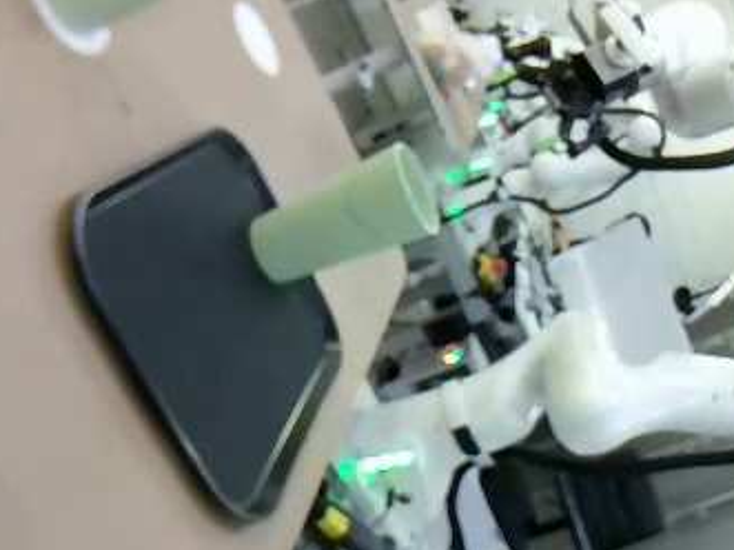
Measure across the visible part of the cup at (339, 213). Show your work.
True size: about 6.9 cm
Opposite edges: (326, 187), (361, 256)
Size in pixels = sqrt((361 - 326)^2 + (256 - 187)^2) = 77 px
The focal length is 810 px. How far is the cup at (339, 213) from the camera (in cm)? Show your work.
Distance from the camera = focal length * true size / size in pixels = 810 * 6.9 / 77 = 72.6 cm
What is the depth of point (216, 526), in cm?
52.9
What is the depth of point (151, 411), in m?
0.51
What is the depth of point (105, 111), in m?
0.57
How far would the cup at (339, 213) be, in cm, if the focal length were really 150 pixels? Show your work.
Distance from the camera = focal length * true size / size in pixels = 150 * 6.9 / 77 = 13.4 cm
